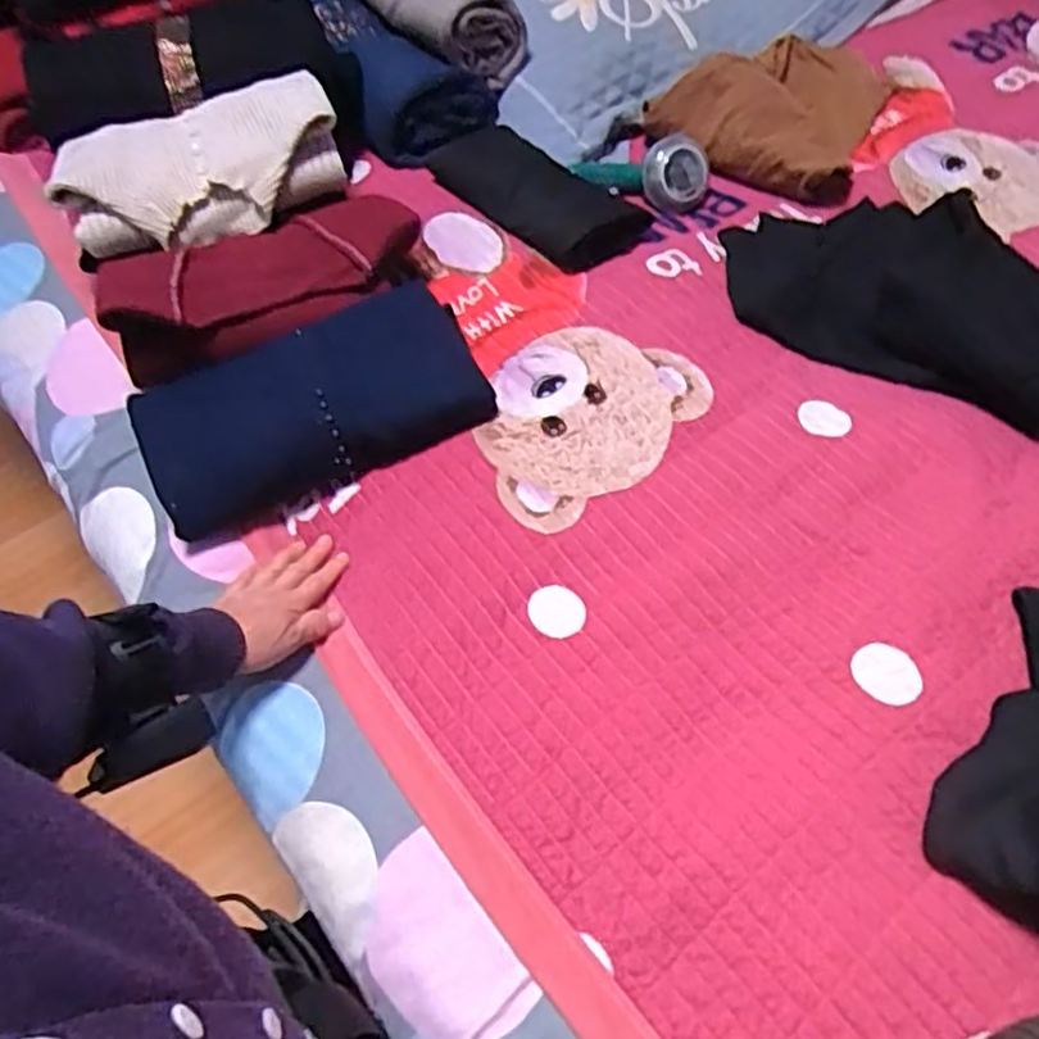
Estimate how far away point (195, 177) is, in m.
0.703
